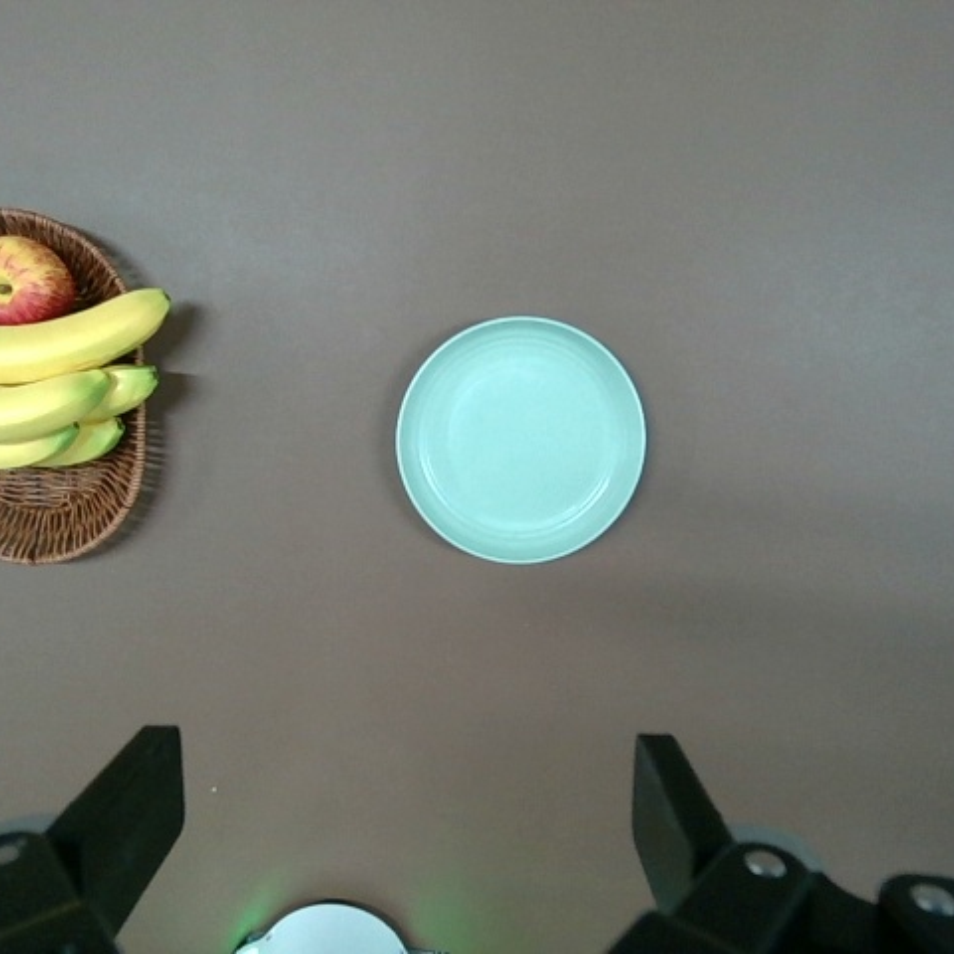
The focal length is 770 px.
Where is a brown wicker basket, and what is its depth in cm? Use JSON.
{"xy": [24, 523], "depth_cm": 64.5}
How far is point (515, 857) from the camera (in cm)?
70.6
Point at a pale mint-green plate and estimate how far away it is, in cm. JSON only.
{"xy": [521, 440], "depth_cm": 63.7}
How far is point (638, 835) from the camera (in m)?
0.15
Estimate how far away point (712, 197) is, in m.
0.61
